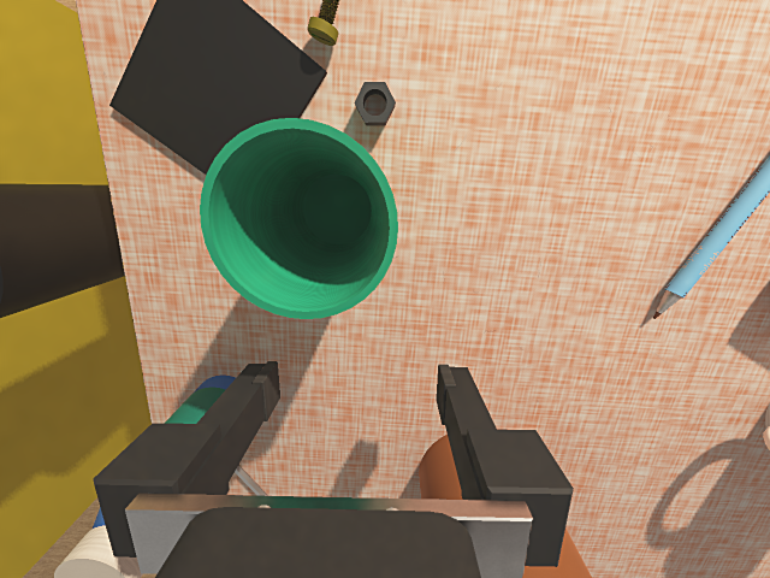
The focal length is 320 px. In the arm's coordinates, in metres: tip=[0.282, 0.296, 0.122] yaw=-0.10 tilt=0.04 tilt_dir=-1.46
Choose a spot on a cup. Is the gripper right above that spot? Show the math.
Cup: at (298, 218)
Where the gripper would land: (365, 333)
Error right in the image ~ -0.037 m
Error up in the image ~ 0.079 m
Image right, in the arm's axes = (cos(yaw), sin(yaw)) = (cos(-0.10), sin(-0.10)) = (0.995, -0.100)
Image up, in the arm's axes = (-sin(yaw), cos(yaw)) = (0.100, 0.995)
Move = error right * image right + error up * image up = -0.037 * (0.995, -0.100) + 0.079 * (0.100, 0.995) = (-0.029, 0.082) m
New position = tip + move = (0.282, 0.296) + (-0.029, 0.082) = (0.253, 0.378) m
Length of the move = sqrt((-0.029)**2 + 0.082**2) = 0.087 m
Lined up (within 0.02 m)? 0.087 >= 0.02, so no
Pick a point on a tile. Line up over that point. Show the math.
Tile: at (212, 76)
Where the gripper would land: (365, 333)
Error right in the image ~ -0.081 m
Error up in the image ~ 0.153 m
Image right, in the arm's axes = (cos(yaw), sin(yaw)) = (cos(-0.10), sin(-0.10)) = (0.995, -0.100)
Image up, in the arm's axes = (-sin(yaw), cos(yaw)) = (0.100, 0.995)
Move = error right * image right + error up * image up = -0.081 * (0.995, -0.100) + 0.153 * (0.100, 0.995) = (-0.065, 0.160) m
New position = tip + move = (0.282, 0.296) + (-0.065, 0.160) = (0.217, 0.456) m
Length of the move = sqrt((-0.065)**2 + 0.160**2) = 0.173 m
Lined up already (within 0.02 m)? 0.173 >= 0.02, so no
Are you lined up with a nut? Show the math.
Nut: at (369, 92)
Where the gripper would land: (365, 333)
Error right in the image ~ 0.005 m
Error up in the image ~ 0.145 m
Image right, in the arm's axes = (cos(yaw), sin(yaw)) = (cos(-0.10), sin(-0.10)) = (0.995, -0.100)
Image up, in the arm's axes = (-sin(yaw), cos(yaw)) = (0.100, 0.995)
Move = error right * image right + error up * image up = 0.005 * (0.995, -0.100) + 0.145 * (0.100, 0.995) = (0.019, 0.144) m
New position = tip + move = (0.282, 0.296) + (0.019, 0.144) = (0.301, 0.440) m
Length of the move = sqrt(0.019**2 + 0.144**2) = 0.145 m
Lined up (within 0.02 m)? 0.145 >= 0.02, so no
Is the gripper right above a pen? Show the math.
Pen: at (717, 237)
Where the gripper would land: (365, 333)
Error right in the image ~ 0.214 m
Error up in the image ~ 0.070 m
Image right, in the arm's axes = (cos(yaw), sin(yaw)) = (cos(-0.10), sin(-0.10)) = (0.995, -0.100)
Image up, in the arm's axes = (-sin(yaw), cos(yaw)) = (0.100, 0.995)
Move = error right * image right + error up * image up = 0.214 * (0.995, -0.100) + 0.070 * (0.100, 0.995) = (0.220, 0.048) m
New position = tip + move = (0.282, 0.296) + (0.220, 0.048) = (0.502, 0.344) m
Length of the move = sqrt(0.220**2 + 0.048**2) = 0.225 m
Lined up (within 0.02 m)? 0.225 >= 0.02, so no
